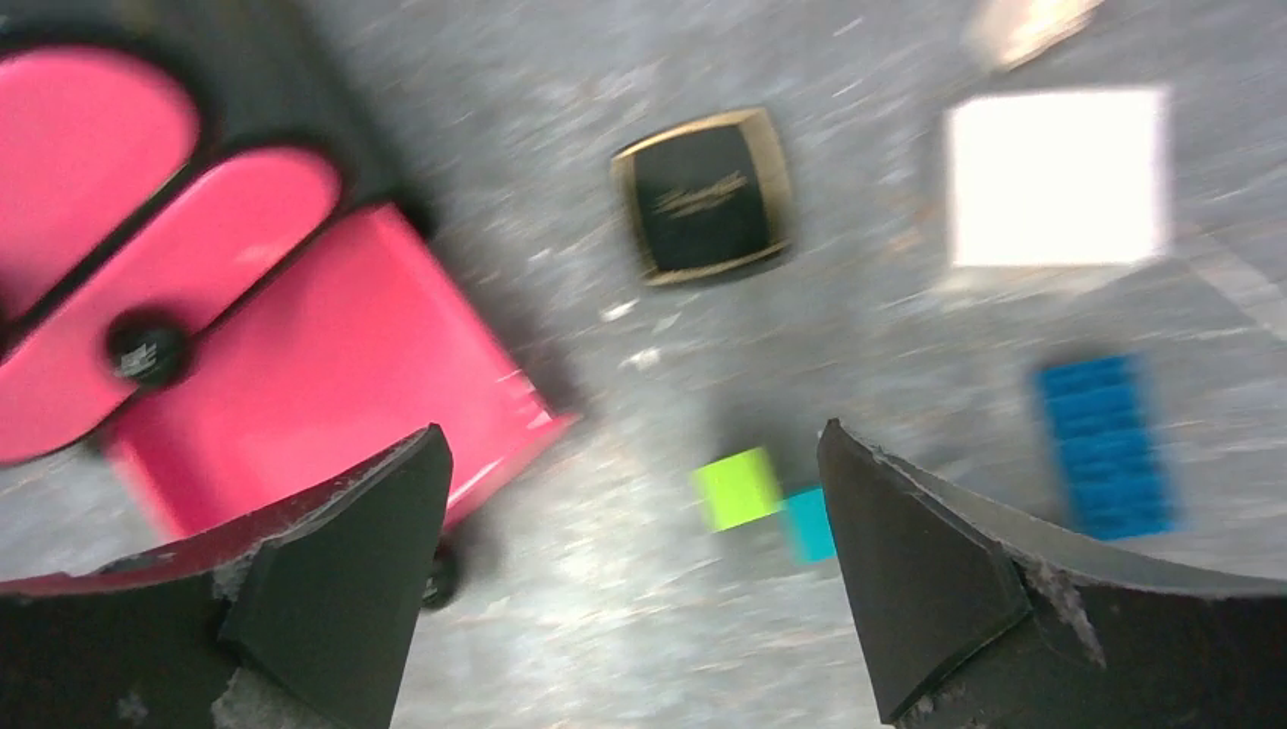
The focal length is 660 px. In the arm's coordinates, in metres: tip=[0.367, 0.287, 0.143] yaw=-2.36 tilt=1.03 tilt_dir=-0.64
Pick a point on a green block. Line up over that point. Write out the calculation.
Green block: pixel (741, 489)
Spot straight below the gripper: (709, 444)
Offset right in the image ≈ 0.016 m
Offset up in the image ≈ -0.017 m
Image right, in the arm's axes = (cos(yaw), sin(yaw)) = (cos(-2.36), sin(-2.36)) = (-0.710, -0.704)
Image up, in the arm's axes = (-sin(yaw), cos(yaw)) = (0.704, -0.710)
Move = offset right × image right + offset up × image up = 0.016 × (-0.710, -0.704) + (-0.017) × (0.704, -0.710) = (-0.023, 0.001) m
Target = tip + move = (0.367, 0.287) + (-0.023, 0.001) = (0.344, 0.288) m
Distance to move = √((-0.023)² + 0.001²) = 0.023 m
Already lined up (within 0.02 m)? 0.023 ≥ 0.02, so no
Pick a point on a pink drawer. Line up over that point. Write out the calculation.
Pink drawer: pixel (325, 380)
Spot straight below the gripper: (709, 444)
Offset right in the image ≈ -0.184 m
Offset up in the image ≈ 0.030 m
Image right, in the arm's axes = (cos(yaw), sin(yaw)) = (cos(-2.36), sin(-2.36)) = (-0.710, -0.704)
Image up, in the arm's axes = (-sin(yaw), cos(yaw)) = (0.704, -0.710)
Move = offset right × image right + offset up × image up = -0.184 × (-0.710, -0.704) + 0.030 × (0.704, -0.710) = (0.152, 0.108) m
Target = tip + move = (0.367, 0.287) + (0.152, 0.108) = (0.519, 0.395) m
Distance to move = √(0.152² + 0.108²) = 0.186 m
Already lined up (within 0.02 m)? 0.186 ≥ 0.02, so no
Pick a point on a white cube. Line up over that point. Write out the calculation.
White cube: pixel (1060, 176)
Spot straight below the gripper: (709, 444)
Offset right in the image ≈ 0.120 m
Offset up in the image ≈ 0.084 m
Image right, in the arm's axes = (cos(yaw), sin(yaw)) = (cos(-2.36), sin(-2.36)) = (-0.710, -0.704)
Image up, in the arm's axes = (-sin(yaw), cos(yaw)) = (0.704, -0.710)
Move = offset right × image right + offset up × image up = 0.120 × (-0.710, -0.704) + 0.084 × (0.704, -0.710) = (-0.026, -0.144) m
Target = tip + move = (0.367, 0.287) + (-0.026, -0.144) = (0.341, 0.143) m
Distance to move = √((-0.026)² + (-0.144)²) = 0.146 m
Already lined up (within 0.02 m)? 0.146 ≥ 0.02, so no
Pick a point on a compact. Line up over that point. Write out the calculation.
Compact: pixel (704, 193)
Spot straight below the gripper: (709, 444)
Offset right in the image ≈ 0.002 m
Offset up in the image ≈ 0.100 m
Image right, in the arm's axes = (cos(yaw), sin(yaw)) = (cos(-2.36), sin(-2.36)) = (-0.710, -0.704)
Image up, in the arm's axes = (-sin(yaw), cos(yaw)) = (0.704, -0.710)
Move = offset right × image right + offset up × image up = 0.002 × (-0.710, -0.704) + 0.100 × (0.704, -0.710) = (0.069, -0.072) m
Target = tip + move = (0.367, 0.287) + (0.069, -0.072) = (0.436, 0.215) m
Distance to move = √(0.069² + (-0.072)²) = 0.100 m
Already lined up (within 0.02 m)? 0.100 ≥ 0.02, so no
